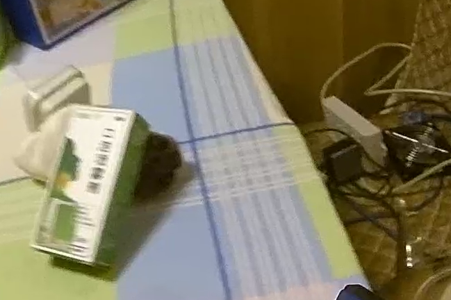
<question>Would nudging the camera rightward bring the green-and-white carton at (87, 202) closer to the middle of the view?</question>
<answer>No.</answer>
<question>In a per-half count of items, which half's total, right or left, does the green-and-white carton at (87, 202) add to?</question>
<answer>Left.</answer>
